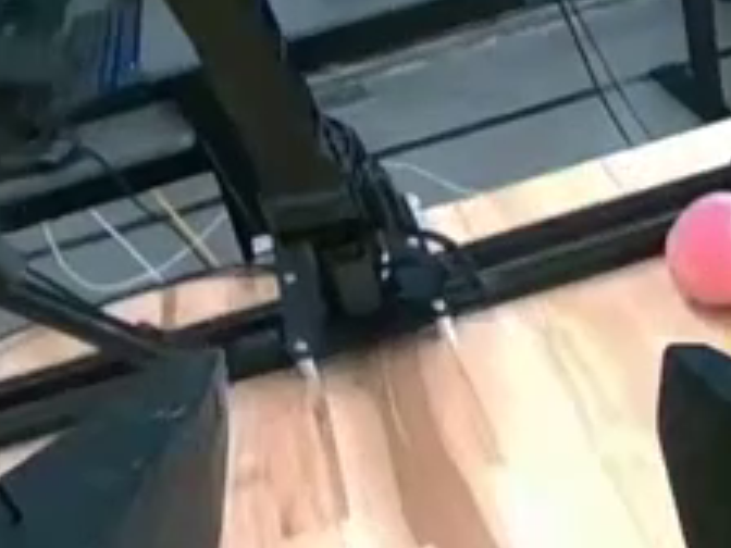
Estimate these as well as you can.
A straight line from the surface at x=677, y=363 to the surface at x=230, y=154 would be 1041 millimeters long.
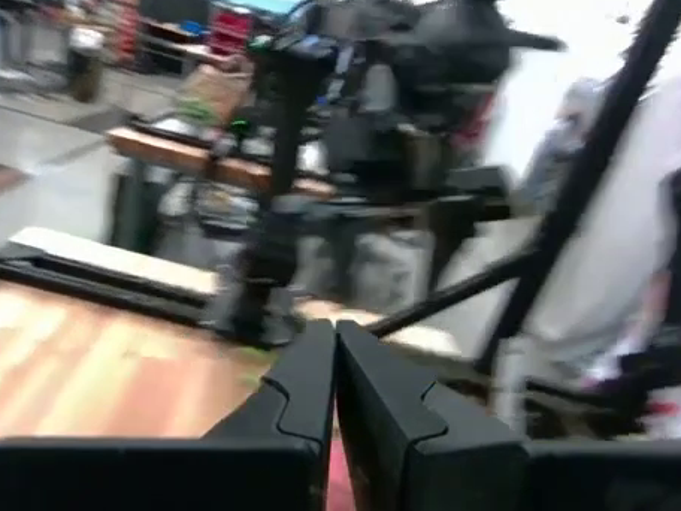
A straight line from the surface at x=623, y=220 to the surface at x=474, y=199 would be 3077 millimeters long.
